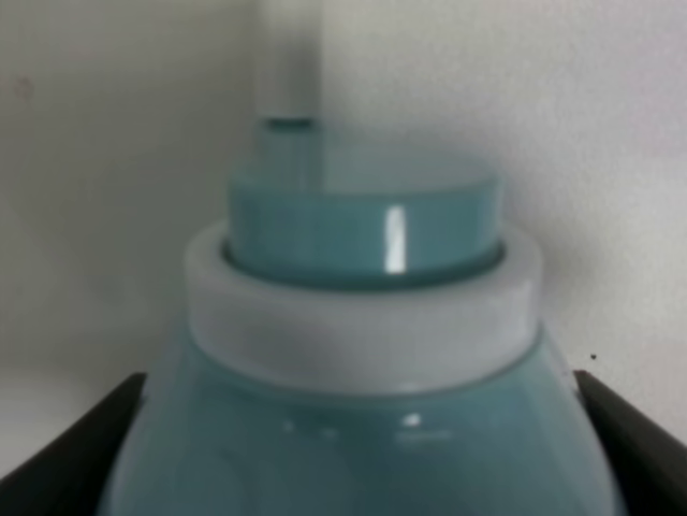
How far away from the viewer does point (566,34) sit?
Approx. 11 cm.
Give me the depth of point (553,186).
Approx. 12 cm.
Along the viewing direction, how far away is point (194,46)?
Approx. 12 cm.
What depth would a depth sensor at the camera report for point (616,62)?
Approx. 11 cm.
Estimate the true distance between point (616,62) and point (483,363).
Approx. 6 cm.
